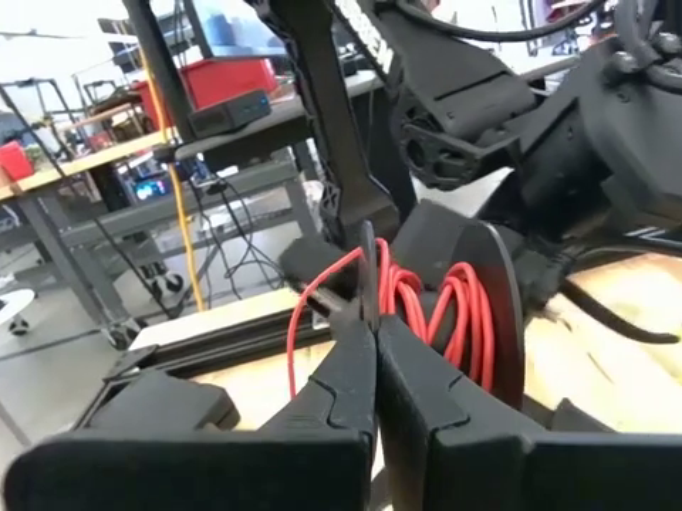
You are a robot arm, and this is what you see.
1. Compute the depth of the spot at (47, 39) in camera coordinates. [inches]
182.6 inches
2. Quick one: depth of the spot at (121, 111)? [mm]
2052 millimeters
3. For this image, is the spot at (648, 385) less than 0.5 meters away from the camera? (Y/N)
Y
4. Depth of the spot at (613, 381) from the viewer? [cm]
37.9 centimeters
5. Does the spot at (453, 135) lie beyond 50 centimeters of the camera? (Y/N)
N
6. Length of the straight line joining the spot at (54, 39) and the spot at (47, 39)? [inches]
2.5 inches
